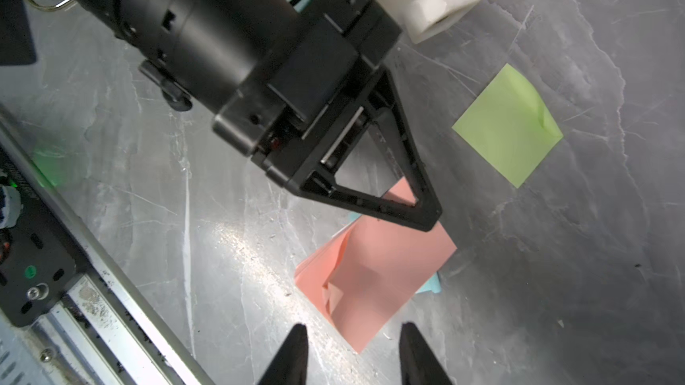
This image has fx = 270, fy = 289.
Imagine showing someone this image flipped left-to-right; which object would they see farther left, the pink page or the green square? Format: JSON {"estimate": "the green square"}
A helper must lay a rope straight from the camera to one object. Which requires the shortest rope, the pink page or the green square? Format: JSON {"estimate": "the pink page"}
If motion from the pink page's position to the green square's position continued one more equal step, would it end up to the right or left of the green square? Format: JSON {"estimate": "right"}
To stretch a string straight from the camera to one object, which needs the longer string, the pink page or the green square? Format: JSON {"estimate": "the green square"}
